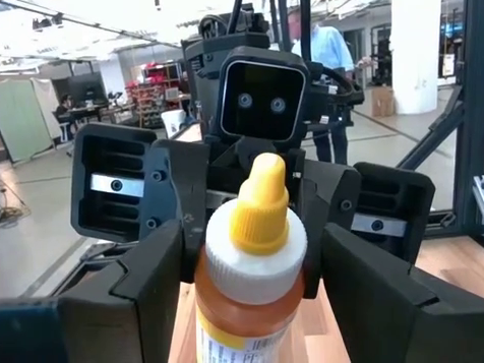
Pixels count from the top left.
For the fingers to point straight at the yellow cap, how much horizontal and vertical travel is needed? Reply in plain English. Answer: Shift it 3 mm to the left and 20 mm up.
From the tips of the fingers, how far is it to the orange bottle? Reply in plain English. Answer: 28 mm from the fingertips.
